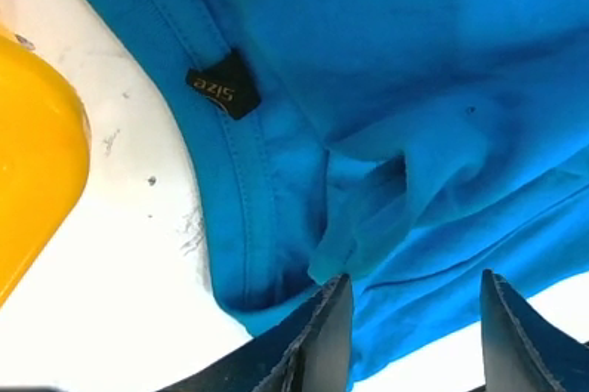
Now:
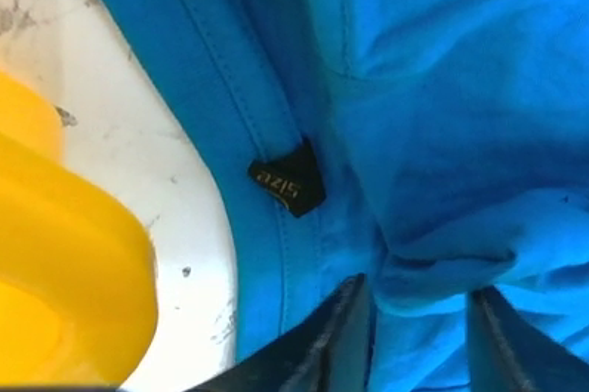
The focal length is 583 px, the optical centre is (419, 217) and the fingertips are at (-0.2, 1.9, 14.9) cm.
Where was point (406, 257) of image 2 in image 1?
[343, 156]
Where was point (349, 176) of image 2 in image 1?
[276, 80]
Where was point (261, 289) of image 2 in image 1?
[220, 193]
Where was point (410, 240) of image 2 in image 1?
[341, 134]
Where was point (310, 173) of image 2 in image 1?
[241, 79]
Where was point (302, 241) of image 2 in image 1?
[247, 144]
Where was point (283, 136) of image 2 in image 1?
[212, 46]
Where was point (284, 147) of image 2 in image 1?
[215, 56]
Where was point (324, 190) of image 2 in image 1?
[258, 95]
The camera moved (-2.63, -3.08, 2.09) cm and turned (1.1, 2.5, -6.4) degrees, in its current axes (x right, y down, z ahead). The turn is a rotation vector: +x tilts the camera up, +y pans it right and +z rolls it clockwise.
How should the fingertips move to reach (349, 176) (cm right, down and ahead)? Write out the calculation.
Match in image 1: (276, 80)
Lens distortion: small
With the camera's turn undone = (276, 80) rotated by (-1.1, -2.5, 6.4) degrees = (265, 74)
Parallax in y = 74 - 176 = -102 px
Pixels from centre = 74 - 217 = -143 px
Depth = (focal length * move down - pixels from centre * move ahead) / parallax = (583 * (-3.08) - (-143) * 2.09) / (-102) = (-1795.64 - (-298.87)) / (-102) = -1496.77 / (-102) = 14.7 cm
Right of the camera = (x - centre x) * depth / focal length = (349 - 419) * 14.7 / 583 = -1.8 cm
Down from the camera = (y - centre y) * depth / focal length = (176 - 217) * 14.7 / 583 = -1.0 cm
From the fingertips = (right, down, depth) - fingertips = (-1.8, -1.0, 14.7) - (-0.2, 1.9, 14.9) = (-1.6, -2.9, -0.2) cm
Between the fingers? no
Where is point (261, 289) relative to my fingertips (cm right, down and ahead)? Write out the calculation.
Match in image 1: (220, 193)
Lens distortion: small
With the camera's turn undone = (220, 193) rotated by (-1.1, -2.5, 6.4) degrees = (195, 180)
Parallax in y = 180 - 289 = -109 px
Pixels from centre = 180 - 217 = -37 px
Depth = (focal length * move down - pixels from centre * move ahead) / parallax = (583 * (-3.08) - (-37) * 2.09) / (-109) = (-1795.64 - (-77.33)) / (-109) = -1718.31 / (-109) = 15.8 cm
Right of the camera = (x - centre x) * depth / focal length = (261 - 419) * 15.8 / 583 = -4.3 cm
Down from the camera = (y - centre y) * depth / focal length = (289 - 217) * 15.8 / 583 = 2.0 cm
From the fingertips = (right, down, depth) - fingertips = (-4.3, 2.0, 15.8) - (-0.2, 1.9, 14.9) = (-4.1, 0.1, 0.9) cm
Between the fingers? maybe
